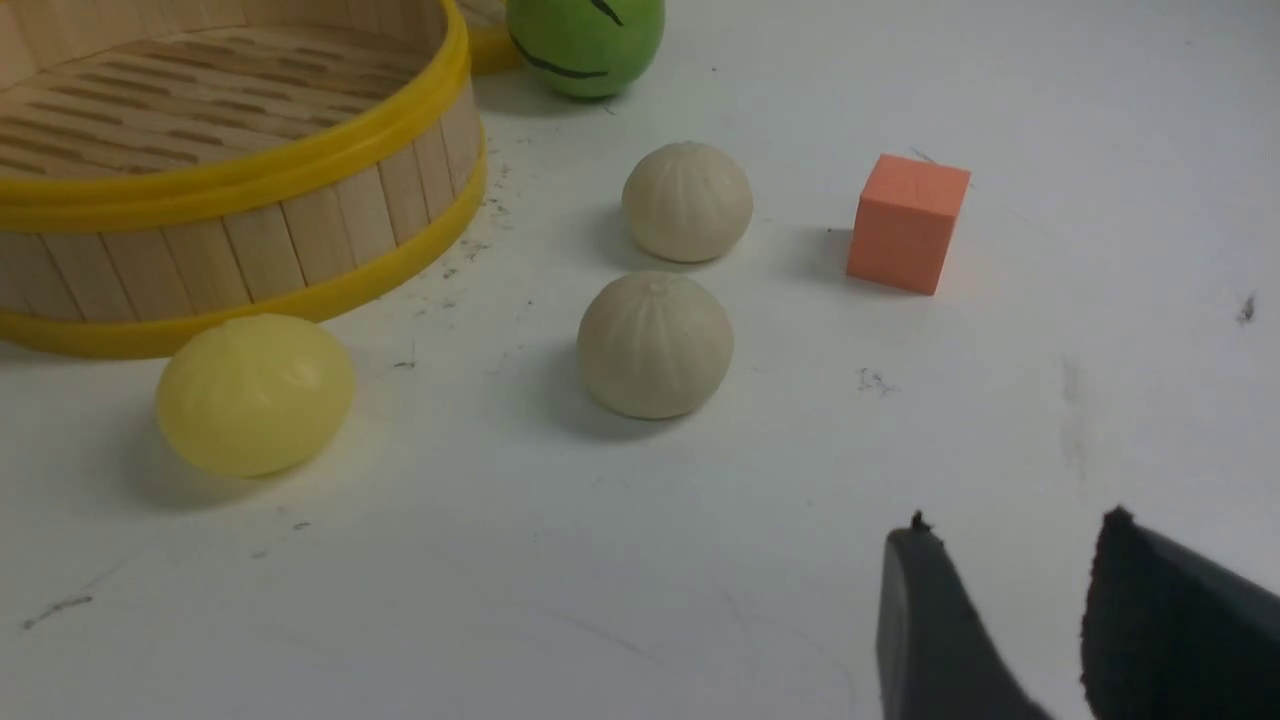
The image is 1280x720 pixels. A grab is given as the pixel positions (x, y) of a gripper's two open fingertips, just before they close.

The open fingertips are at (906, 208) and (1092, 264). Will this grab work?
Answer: No

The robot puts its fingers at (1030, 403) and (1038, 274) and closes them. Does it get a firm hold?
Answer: No

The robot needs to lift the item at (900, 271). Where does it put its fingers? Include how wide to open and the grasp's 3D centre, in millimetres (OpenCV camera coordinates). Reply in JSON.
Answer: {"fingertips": [[831, 230], [979, 262]], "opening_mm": 57, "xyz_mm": [93, -50, 347]}

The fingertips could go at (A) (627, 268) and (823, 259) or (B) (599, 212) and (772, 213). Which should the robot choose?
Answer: B

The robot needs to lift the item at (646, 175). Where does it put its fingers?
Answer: [[592, 231], [779, 223]]

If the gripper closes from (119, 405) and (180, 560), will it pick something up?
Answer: No

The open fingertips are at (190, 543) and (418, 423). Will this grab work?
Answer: No

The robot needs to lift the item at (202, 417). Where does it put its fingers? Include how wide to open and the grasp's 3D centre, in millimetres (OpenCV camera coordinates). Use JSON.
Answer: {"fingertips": [[140, 445], [391, 391]], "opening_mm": 74, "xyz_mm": [-120, 13, 282]}

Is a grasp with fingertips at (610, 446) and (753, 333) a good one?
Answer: Yes

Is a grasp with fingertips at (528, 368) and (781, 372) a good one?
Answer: Yes

